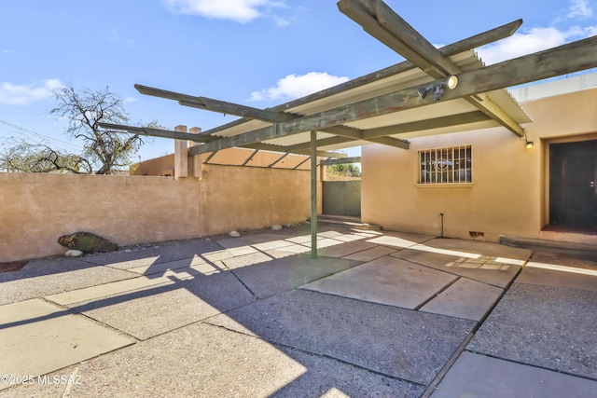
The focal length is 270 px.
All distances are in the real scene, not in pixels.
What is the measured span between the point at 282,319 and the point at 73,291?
134 inches

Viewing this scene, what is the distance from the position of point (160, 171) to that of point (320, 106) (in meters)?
9.41

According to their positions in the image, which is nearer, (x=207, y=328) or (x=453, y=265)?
(x=207, y=328)

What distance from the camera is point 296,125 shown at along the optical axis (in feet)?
16.2

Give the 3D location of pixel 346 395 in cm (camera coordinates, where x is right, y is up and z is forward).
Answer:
(32, -133, 183)

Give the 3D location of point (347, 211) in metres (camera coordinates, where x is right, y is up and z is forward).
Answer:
(2.15, -0.53, 11.87)

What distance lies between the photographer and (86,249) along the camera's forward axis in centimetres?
644

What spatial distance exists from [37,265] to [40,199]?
1544 millimetres

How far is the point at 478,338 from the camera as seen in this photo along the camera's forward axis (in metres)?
2.50

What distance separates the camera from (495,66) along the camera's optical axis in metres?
2.76

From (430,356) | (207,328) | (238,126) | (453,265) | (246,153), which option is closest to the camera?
(430,356)

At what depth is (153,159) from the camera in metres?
12.5

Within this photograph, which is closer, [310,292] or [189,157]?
[310,292]

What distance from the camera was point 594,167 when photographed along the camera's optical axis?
679 centimetres

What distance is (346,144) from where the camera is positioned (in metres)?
8.27

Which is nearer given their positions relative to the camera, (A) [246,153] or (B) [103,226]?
(B) [103,226]

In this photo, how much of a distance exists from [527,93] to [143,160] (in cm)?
1505

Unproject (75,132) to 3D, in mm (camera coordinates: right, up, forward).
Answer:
(-8782, 2603, 10625)

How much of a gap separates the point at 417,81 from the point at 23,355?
5.22 metres

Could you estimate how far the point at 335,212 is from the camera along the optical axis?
40.5 feet

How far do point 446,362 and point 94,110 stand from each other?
13.4 meters

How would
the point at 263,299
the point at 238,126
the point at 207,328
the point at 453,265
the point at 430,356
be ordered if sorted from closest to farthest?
the point at 430,356, the point at 207,328, the point at 263,299, the point at 453,265, the point at 238,126

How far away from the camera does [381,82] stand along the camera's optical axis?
146 inches
